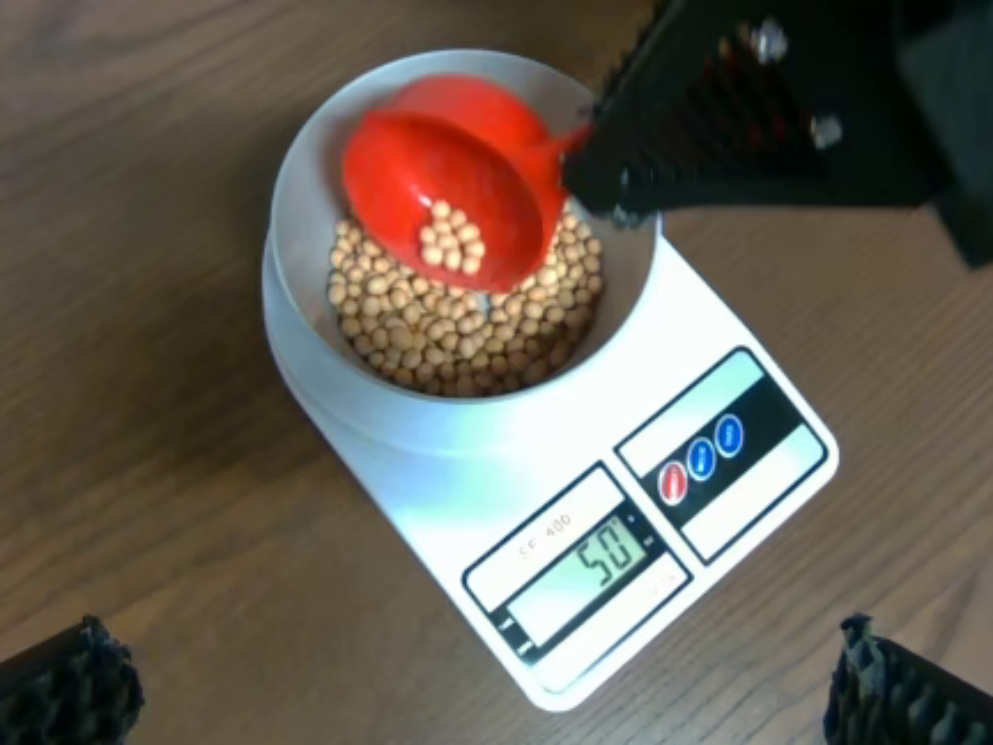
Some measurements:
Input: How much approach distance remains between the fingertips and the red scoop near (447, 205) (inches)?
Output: I'd say 6.3 in.
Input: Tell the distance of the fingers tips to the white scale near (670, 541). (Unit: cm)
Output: 19.2 cm away.
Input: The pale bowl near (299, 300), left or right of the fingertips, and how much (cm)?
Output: I'd say 5.7 cm left.
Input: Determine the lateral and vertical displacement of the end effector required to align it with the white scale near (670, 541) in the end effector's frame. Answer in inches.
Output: You'd move 2.6 in right and 3.5 in down.
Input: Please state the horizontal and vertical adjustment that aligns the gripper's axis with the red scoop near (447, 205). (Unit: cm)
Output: It's 1.2 cm left and 3.0 cm up in the gripper's frame.
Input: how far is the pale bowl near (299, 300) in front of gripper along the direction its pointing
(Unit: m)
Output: About 0.149 m, forward only.
